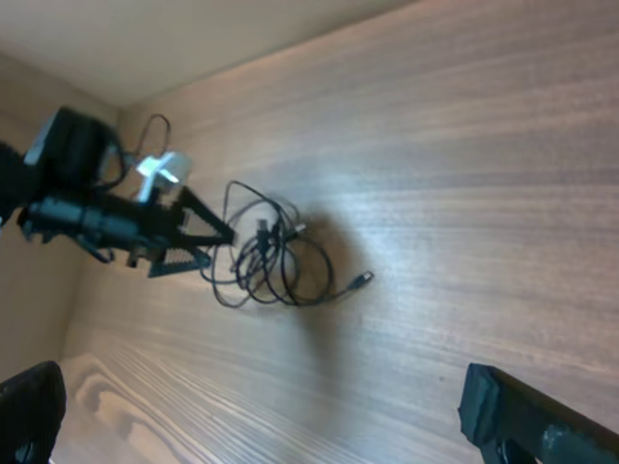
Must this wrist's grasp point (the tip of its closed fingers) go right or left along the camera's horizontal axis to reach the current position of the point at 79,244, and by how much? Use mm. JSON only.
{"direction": "left", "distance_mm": 228}

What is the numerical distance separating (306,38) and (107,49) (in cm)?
36.1

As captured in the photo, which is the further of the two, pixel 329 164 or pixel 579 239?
pixel 329 164

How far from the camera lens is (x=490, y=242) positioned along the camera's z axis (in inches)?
15.58

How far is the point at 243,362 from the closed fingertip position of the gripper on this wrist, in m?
0.479

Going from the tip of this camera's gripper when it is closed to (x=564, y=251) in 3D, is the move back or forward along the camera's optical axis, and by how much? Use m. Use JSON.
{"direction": "forward", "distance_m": 0.266}

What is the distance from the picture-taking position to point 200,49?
2.201ft

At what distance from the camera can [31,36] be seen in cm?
68.0

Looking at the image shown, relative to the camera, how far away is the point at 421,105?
470mm

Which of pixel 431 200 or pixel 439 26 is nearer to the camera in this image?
pixel 431 200

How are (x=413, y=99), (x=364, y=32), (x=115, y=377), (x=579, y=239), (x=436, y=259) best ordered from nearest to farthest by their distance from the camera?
(x=579, y=239) → (x=436, y=259) → (x=413, y=99) → (x=364, y=32) → (x=115, y=377)

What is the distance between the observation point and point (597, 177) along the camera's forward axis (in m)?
0.358

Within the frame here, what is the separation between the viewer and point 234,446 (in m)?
0.524

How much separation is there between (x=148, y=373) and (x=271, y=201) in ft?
1.176

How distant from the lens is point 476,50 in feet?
1.459

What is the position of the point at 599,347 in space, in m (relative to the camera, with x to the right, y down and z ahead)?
(0.216, 0.087, 0.333)

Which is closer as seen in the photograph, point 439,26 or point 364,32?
point 439,26

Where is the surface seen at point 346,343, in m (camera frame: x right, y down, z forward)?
(0.039, 0.121, 0.461)

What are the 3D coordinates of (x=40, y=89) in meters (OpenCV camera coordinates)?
(-0.559, -0.297, 0.814)

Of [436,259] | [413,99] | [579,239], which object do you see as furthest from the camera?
[413,99]

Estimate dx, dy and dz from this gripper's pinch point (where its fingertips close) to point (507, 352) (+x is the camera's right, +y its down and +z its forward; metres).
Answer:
(0.175, 0.067, 0.274)

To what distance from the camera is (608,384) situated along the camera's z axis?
325 millimetres

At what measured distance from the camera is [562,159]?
0.376m

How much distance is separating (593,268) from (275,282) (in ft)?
1.090

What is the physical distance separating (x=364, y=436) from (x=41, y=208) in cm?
39.0

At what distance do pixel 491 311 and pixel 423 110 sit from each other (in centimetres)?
22.3

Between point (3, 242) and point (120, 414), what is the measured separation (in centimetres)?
43.0
